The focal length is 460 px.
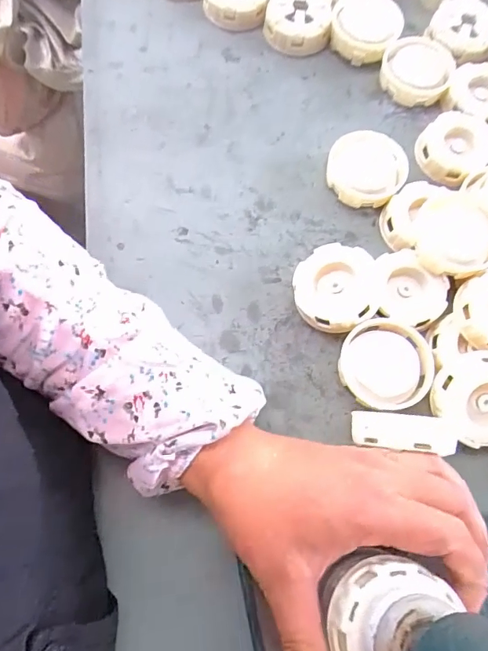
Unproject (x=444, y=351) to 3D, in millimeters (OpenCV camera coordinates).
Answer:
(142, 19, 322)

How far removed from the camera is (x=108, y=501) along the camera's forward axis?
296 millimetres

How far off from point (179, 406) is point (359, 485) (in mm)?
101

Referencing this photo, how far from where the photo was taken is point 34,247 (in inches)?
10.12

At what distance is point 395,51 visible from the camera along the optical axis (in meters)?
0.420

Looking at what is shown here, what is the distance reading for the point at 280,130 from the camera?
39.9cm

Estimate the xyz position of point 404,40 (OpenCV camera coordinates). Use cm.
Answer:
(14.8, -26.3, 42.0)

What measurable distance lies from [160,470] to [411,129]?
36.2 centimetres

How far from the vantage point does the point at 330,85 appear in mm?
424

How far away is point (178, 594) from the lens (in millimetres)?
297

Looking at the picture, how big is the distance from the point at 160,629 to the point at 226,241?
27.5 cm

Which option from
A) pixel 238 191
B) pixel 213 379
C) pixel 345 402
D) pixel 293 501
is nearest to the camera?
pixel 293 501

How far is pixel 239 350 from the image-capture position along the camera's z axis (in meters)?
0.335

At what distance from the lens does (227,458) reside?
0.237 meters

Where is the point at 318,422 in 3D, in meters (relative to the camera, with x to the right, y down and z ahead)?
(0.052, 0.068, 0.318)

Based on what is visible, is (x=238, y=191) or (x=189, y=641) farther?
(x=238, y=191)

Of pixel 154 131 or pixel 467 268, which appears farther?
pixel 154 131

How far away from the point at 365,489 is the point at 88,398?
151 millimetres

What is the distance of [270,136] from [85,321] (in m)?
0.243

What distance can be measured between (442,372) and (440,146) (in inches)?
8.07

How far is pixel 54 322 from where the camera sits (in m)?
0.250

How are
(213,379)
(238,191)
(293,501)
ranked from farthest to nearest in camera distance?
1. (238,191)
2. (213,379)
3. (293,501)
